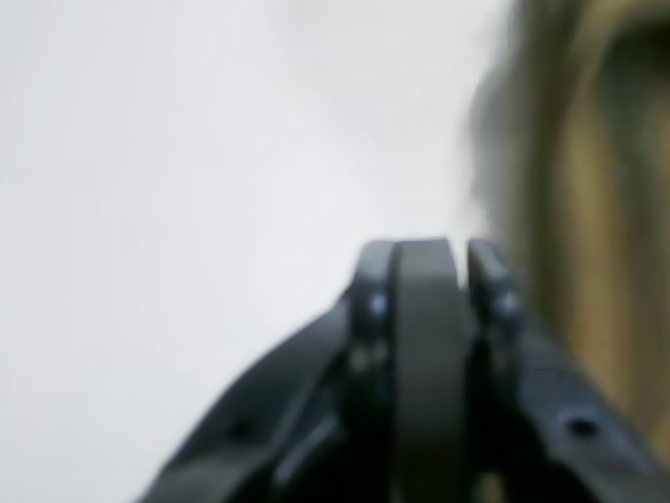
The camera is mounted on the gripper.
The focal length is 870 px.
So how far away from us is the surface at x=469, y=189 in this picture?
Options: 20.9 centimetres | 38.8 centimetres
20.9 centimetres
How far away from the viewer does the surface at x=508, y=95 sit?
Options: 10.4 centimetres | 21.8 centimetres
21.8 centimetres
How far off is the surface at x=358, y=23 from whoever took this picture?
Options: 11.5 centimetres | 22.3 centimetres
22.3 centimetres
